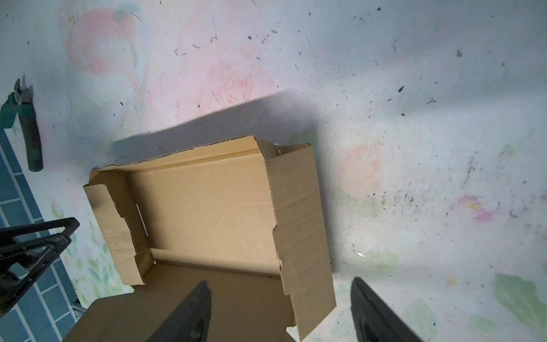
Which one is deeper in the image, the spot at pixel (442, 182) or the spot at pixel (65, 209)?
The spot at pixel (65, 209).
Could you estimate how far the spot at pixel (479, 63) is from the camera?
Roughly 13.9 cm.
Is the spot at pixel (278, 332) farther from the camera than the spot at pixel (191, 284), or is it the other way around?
The spot at pixel (191, 284).
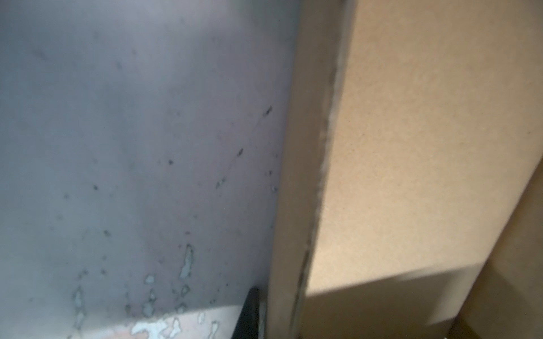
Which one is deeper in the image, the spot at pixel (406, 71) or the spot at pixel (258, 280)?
The spot at pixel (258, 280).
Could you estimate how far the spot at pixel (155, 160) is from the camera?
Roughly 6.5 cm.
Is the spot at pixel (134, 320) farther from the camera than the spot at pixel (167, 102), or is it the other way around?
The spot at pixel (134, 320).
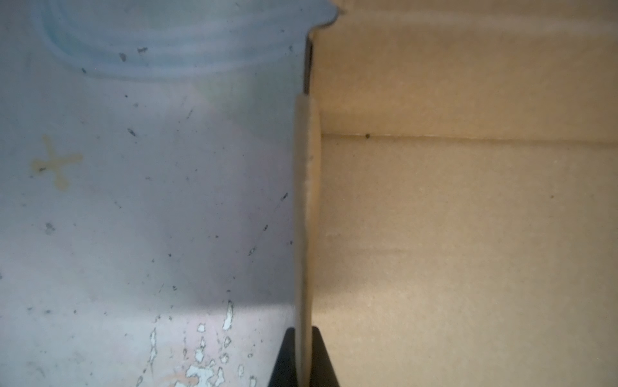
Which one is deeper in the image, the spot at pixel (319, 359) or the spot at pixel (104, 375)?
The spot at pixel (104, 375).
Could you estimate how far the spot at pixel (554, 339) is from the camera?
Roughly 12.3 cm.
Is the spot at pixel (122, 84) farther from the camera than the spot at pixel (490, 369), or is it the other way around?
The spot at pixel (490, 369).
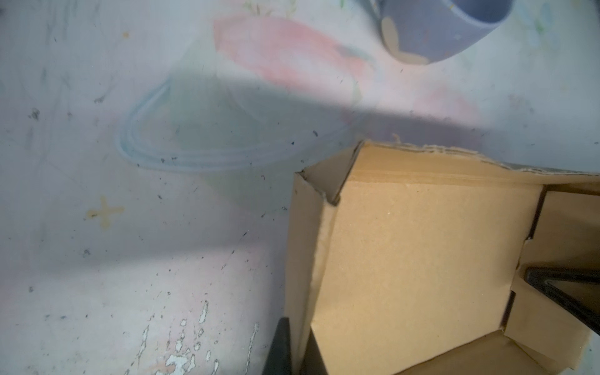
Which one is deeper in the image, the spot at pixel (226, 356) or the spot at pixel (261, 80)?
The spot at pixel (261, 80).
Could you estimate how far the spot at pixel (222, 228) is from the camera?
Roughly 18.5 cm.
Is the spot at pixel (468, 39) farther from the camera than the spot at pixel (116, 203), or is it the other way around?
The spot at pixel (468, 39).
